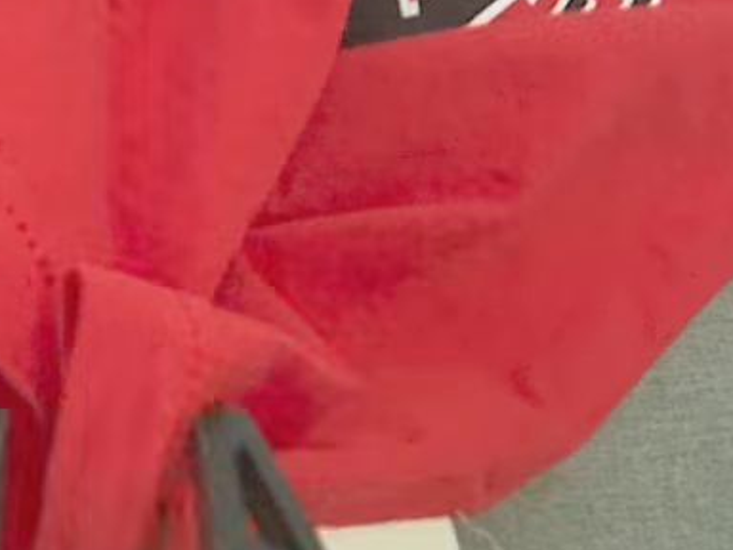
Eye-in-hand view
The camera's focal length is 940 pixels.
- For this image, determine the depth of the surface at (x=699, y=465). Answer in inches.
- Measured from the camera, the surface at (x=699, y=465) is 8 in away.
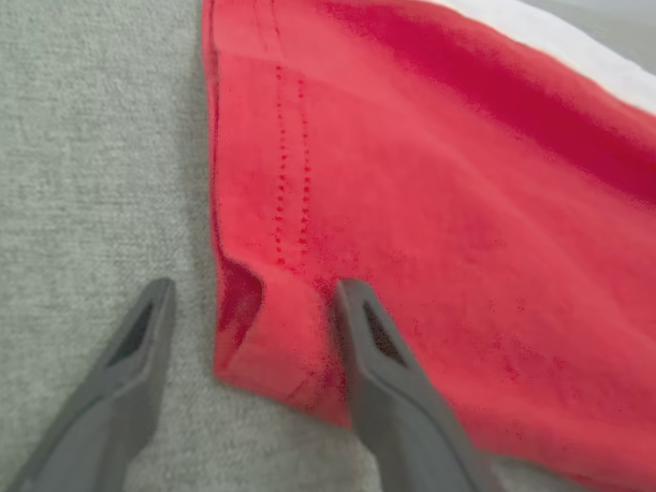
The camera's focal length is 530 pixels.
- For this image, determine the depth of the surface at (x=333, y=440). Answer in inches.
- Measured from the camera, the surface at (x=333, y=440) is 4 in away.
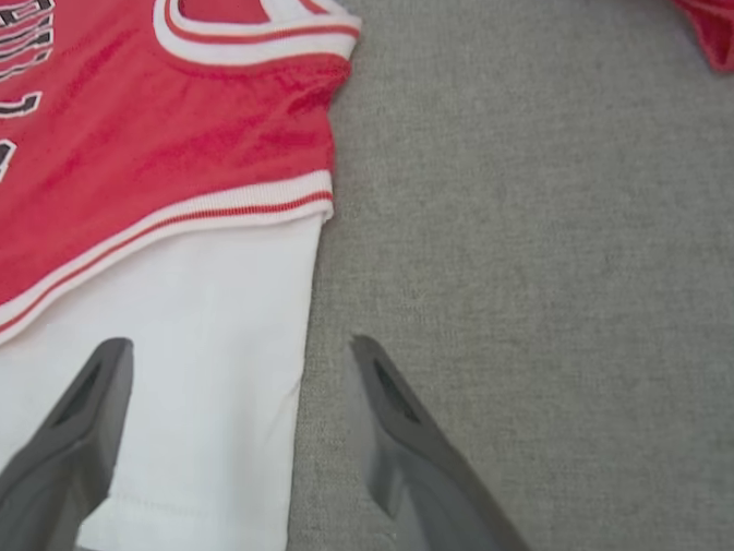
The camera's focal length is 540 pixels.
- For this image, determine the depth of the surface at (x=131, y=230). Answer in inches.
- Measured from the camera, the surface at (x=131, y=230) is 7 in away.
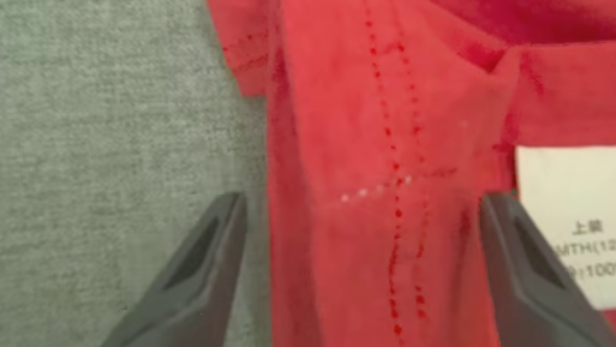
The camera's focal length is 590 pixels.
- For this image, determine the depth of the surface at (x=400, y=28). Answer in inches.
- Measured from the camera, the surface at (x=400, y=28) is 3 in away.
